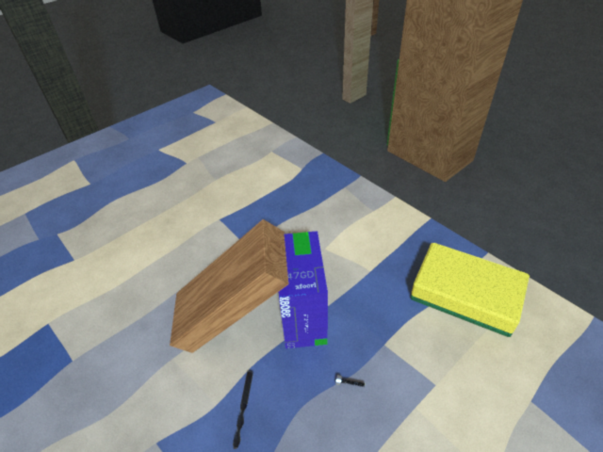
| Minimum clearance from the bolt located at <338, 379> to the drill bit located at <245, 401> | 2.8 inches |
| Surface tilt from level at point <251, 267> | 44° |
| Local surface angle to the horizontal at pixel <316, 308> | 90° |
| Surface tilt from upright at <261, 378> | 90° |
